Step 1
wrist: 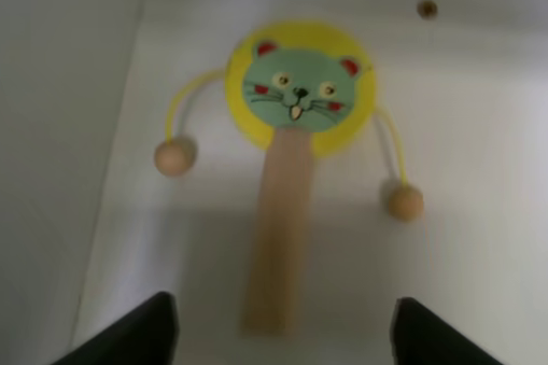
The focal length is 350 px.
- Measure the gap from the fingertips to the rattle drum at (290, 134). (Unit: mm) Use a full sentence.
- Distance from the claw tips to the rattle drum at (290, 134) is estimated at 53mm.
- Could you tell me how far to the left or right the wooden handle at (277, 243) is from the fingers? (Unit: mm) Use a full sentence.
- The left/right displacement of the wooden handle at (277, 243) relative to the tool tip is 3mm to the left.
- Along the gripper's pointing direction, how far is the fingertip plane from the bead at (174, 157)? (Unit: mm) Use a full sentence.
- Measured along the approach axis, the fingertips are short of the bead at (174, 157) by 34mm.
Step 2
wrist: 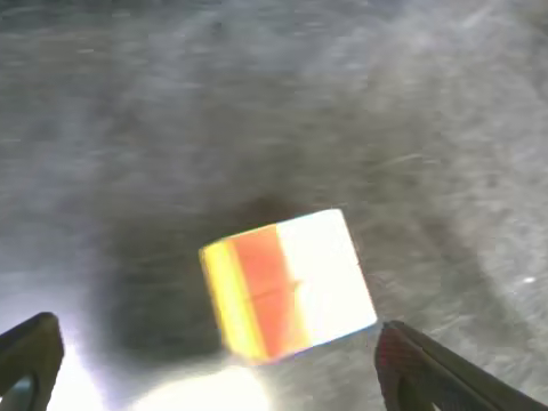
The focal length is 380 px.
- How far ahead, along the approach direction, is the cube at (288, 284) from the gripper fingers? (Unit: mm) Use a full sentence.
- Depth-wise, along the approach, the cube at (288, 284) lies in front of the fingers by 47mm.
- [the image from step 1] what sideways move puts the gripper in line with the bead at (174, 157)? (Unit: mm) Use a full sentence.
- The left-right offset of the bead at (174, 157) with respect to the end effector is 37mm to the left.
